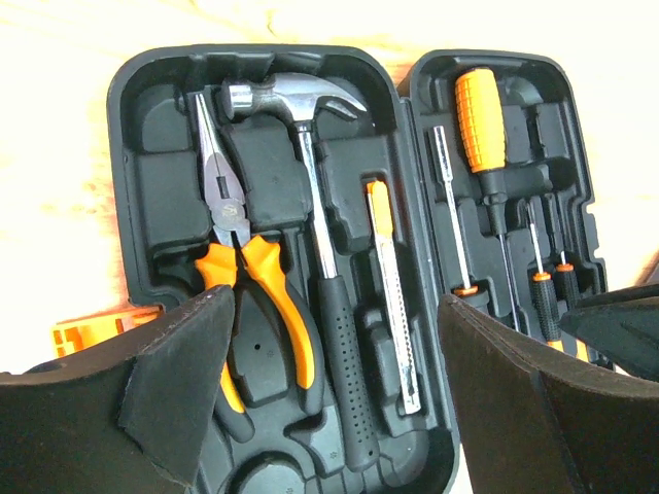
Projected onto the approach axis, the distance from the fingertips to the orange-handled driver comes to 0.146m.
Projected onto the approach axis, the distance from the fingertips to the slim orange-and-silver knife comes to 0.044m.
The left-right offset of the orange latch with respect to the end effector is 0.108m left.
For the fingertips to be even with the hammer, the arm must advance 0.080m.
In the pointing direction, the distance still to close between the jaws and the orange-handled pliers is 0.026m.
